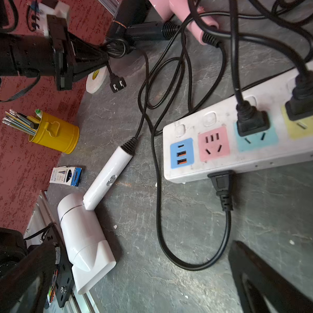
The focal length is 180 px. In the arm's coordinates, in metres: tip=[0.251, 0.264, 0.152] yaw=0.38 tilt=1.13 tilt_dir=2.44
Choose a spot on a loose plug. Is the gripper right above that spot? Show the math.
Loose plug: at (221, 184)
Going straight down, the gripper lands at: (236, 251)
Gap right in the image: about 0.005 m (as if seen from straight overhead; perspective puts the point's pixel left of the landing spot)
Gap up in the image: about 0.061 m
Image right, in the arm's axes = (cos(yaw), sin(yaw)) = (cos(0.38), sin(0.38)) = (0.929, 0.371)
Image up, in the arm's axes = (-sin(yaw), cos(yaw)) = (-0.371, 0.929)
Move = gap right * image right + gap up * image up = 0.005 * (0.929, 0.371) + 0.061 * (-0.371, 0.929) = (-0.018, 0.059) m
Goal = tip + move = (0.251, 0.264) + (-0.018, 0.059) = (0.233, 0.323) m
Length of the move = sqrt((-0.018)^2 + 0.059^2) = 0.062 m
Lined up (within 0.02 m)? 0.062 >= 0.02, so no
